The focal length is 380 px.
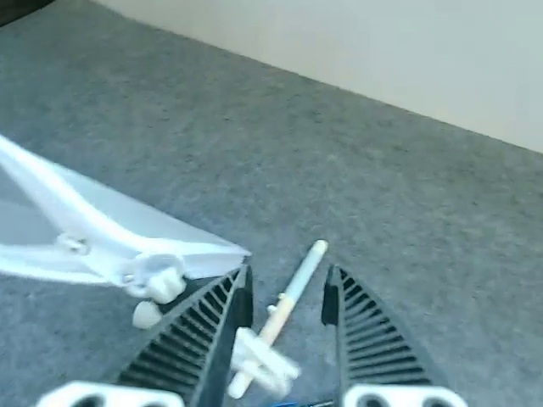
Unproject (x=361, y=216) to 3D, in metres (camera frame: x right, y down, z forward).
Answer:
(0.077, 0.012, 0.364)

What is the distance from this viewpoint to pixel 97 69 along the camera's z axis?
50.0 cm

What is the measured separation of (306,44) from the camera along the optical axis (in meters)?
0.471

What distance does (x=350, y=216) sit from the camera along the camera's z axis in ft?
1.195

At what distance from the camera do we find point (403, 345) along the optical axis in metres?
0.091

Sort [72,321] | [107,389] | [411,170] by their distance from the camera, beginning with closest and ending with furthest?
[107,389], [72,321], [411,170]

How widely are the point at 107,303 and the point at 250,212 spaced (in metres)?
0.144

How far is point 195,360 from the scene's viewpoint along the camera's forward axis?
0.087 m

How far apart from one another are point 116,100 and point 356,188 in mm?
305

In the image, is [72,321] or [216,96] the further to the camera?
[216,96]

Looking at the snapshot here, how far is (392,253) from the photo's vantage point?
1.116 ft

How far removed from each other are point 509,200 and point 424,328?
0.172 metres

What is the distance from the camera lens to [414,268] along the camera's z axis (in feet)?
1.087

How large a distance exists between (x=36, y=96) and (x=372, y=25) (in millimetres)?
403

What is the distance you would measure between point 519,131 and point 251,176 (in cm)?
29.4

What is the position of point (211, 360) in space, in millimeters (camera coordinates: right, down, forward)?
(-16, 36, 88)

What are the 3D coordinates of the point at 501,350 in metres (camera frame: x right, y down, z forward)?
(0.167, 0.111, 0.290)

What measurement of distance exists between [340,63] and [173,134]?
21.7 cm

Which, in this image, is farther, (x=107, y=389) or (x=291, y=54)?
(x=291, y=54)

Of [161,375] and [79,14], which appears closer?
[161,375]

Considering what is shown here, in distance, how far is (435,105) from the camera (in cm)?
44.3

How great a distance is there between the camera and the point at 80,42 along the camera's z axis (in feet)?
1.766

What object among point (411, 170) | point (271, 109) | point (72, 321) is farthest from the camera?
point (271, 109)
